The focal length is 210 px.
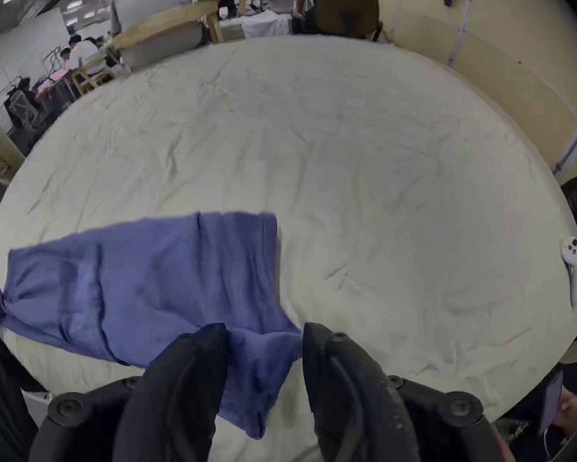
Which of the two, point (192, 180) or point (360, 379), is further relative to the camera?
point (192, 180)

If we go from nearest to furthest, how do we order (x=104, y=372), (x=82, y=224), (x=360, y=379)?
(x=360, y=379), (x=104, y=372), (x=82, y=224)

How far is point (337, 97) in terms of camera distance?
0.318m

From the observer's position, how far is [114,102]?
428 mm

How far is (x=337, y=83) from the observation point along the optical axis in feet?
1.159

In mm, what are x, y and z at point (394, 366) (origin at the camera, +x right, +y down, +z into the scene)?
(88, 107, 136)

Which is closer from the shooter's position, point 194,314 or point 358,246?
point 194,314

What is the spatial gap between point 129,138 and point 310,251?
15.13 inches

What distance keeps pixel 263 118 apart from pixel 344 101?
0.473ft

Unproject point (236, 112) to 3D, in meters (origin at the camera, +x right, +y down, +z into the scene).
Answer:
(-0.080, -0.190, 0.301)

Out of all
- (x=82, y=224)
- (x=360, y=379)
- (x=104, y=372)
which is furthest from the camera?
(x=82, y=224)

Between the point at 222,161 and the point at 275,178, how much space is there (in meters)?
0.074

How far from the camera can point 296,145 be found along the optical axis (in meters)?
0.253

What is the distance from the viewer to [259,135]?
0.267m

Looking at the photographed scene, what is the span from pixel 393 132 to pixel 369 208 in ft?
0.516

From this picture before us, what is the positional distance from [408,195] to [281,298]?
17.5 cm

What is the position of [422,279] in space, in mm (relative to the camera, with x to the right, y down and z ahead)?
(124, 43, 170)

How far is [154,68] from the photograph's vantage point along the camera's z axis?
0.567 metres

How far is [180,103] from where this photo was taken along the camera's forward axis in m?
0.341

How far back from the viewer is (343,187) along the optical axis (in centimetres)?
22.0

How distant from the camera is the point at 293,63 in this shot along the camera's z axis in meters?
0.424

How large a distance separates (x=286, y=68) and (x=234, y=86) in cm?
14.0

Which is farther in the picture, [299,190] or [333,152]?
[333,152]
